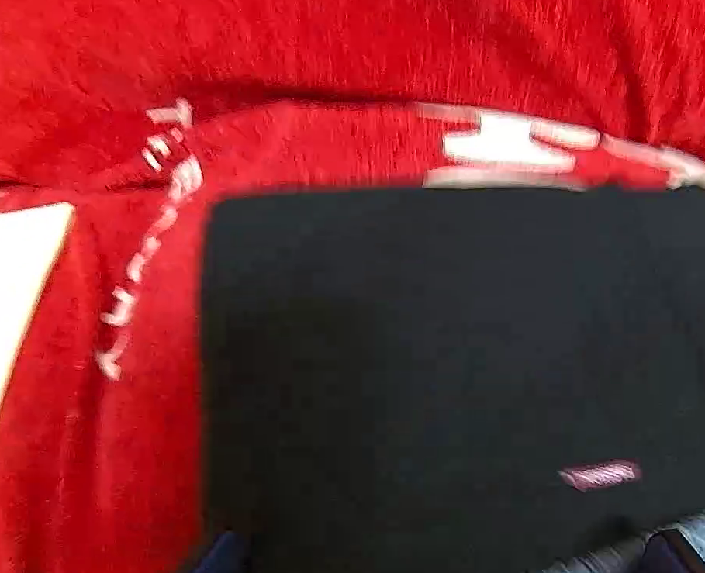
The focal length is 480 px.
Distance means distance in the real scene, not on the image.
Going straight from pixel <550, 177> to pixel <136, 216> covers 26.4 cm.
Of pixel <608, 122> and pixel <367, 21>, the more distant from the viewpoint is pixel <608, 122>.
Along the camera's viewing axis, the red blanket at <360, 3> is 26.2 cm out.
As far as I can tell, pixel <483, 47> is 28.7 cm from the camera.
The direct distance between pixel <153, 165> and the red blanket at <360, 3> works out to 16.1 cm.
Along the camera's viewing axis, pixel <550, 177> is 30.0 cm out.
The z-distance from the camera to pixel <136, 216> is 27.0 cm.
